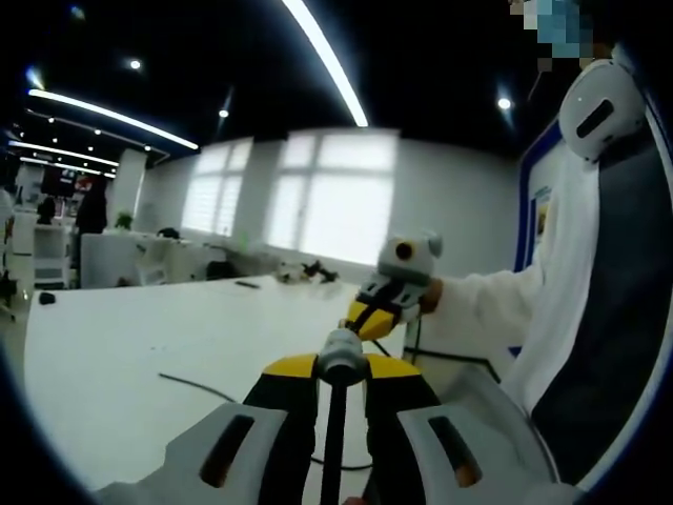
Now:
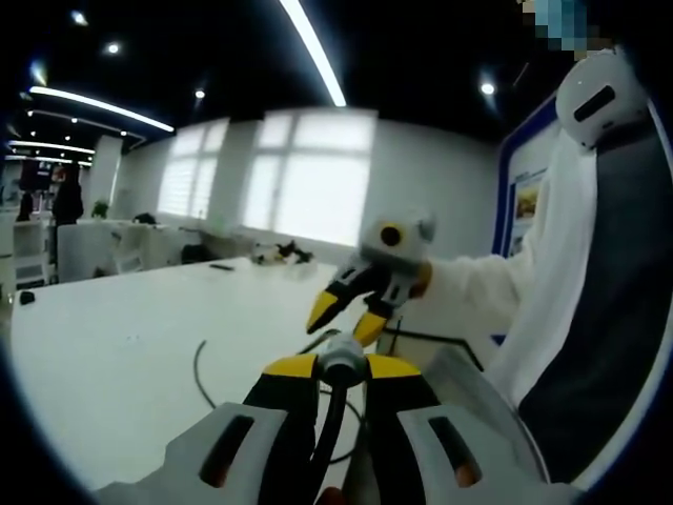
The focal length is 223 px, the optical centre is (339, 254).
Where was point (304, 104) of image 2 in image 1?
[327, 124]
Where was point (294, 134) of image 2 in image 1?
[319, 154]
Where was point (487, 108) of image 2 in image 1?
[504, 124]
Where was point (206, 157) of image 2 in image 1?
[231, 175]
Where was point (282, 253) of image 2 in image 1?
[307, 272]
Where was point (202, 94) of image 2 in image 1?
[225, 113]
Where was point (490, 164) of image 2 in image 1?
[511, 180]
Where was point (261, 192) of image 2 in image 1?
[286, 211]
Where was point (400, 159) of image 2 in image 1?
[422, 178]
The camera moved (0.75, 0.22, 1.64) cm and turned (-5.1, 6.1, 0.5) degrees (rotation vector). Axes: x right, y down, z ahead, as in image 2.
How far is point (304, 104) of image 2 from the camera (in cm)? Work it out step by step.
Match in image 1: (327, 124)
Lens distortion: too large to triangulate
Depth ≈ 242.9 cm
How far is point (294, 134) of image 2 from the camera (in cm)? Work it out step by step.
Match in image 1: (319, 154)
Lens distortion: too large to triangulate
Depth ≈ 249.2 cm
